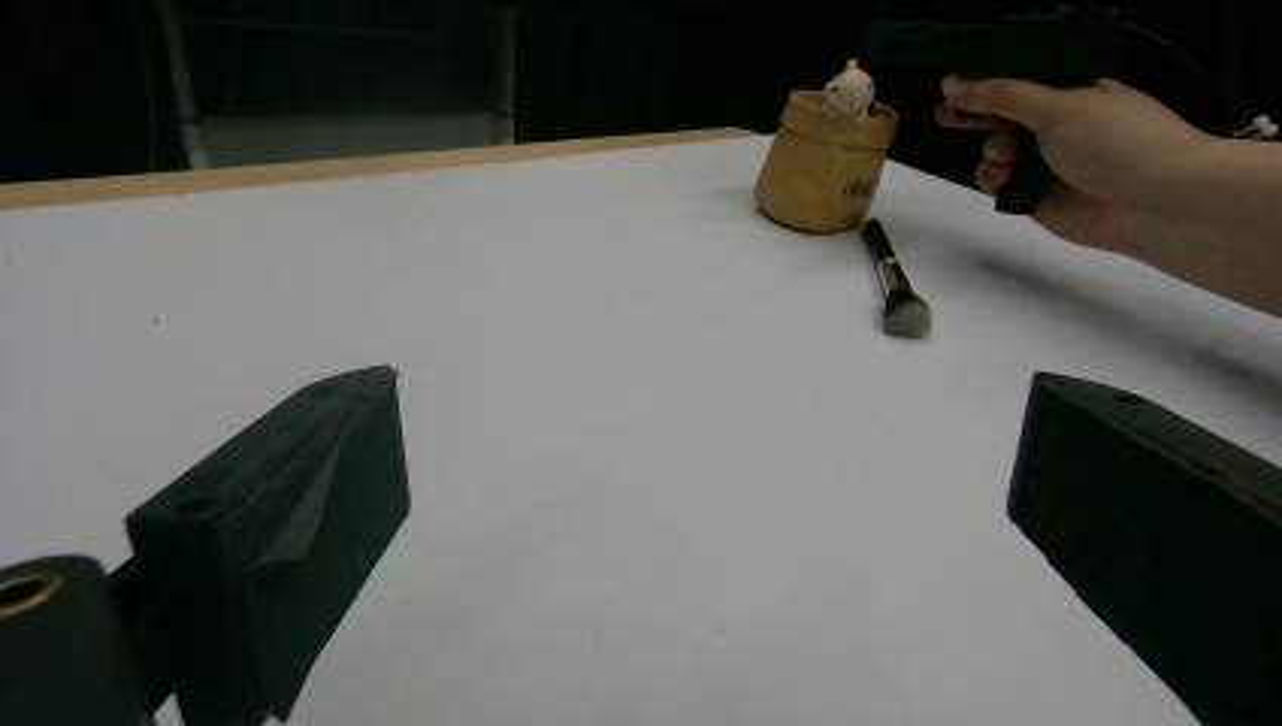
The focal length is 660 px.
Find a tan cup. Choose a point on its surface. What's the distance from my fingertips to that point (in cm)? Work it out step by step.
Where the fingertips would meet: at (698, 407), depth ≈ 11.4 cm
Tan cup: at (820, 173), depth ≈ 42.0 cm
Ahead = object depth − fingertip depth = 42.0 − 11.4 = 30.6 cm
Right of the fingertips ≈ 10.5 cm
Down from the fingertips ≈ -12.9 cm
Straight-line distance = √(ahead² + right² + down²) = √(30.6² + 10.5² + (-12.9)²) = 34.8 cm
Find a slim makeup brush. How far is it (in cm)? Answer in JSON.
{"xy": [905, 319], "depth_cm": 33.2}
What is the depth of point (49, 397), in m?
0.210
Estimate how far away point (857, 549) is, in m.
0.208
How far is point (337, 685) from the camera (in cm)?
14.7
